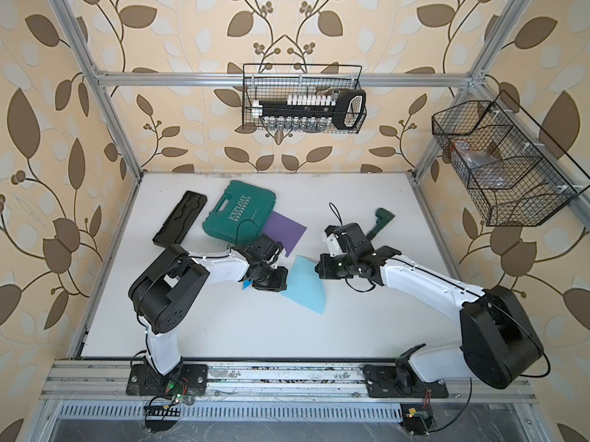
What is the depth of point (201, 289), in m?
0.520
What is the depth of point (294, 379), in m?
0.759
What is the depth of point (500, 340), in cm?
42.6
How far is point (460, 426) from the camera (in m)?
0.683
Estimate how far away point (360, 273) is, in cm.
65.6
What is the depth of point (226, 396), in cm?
72.8
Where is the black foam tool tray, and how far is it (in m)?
(175, 229), 1.037 m
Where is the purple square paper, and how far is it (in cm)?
(280, 228), 109.5 cm
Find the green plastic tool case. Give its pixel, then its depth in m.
(241, 215), 1.029 m
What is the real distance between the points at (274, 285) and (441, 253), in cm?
60.9
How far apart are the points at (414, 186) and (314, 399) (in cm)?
90.1
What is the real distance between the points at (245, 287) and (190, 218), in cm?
33.5
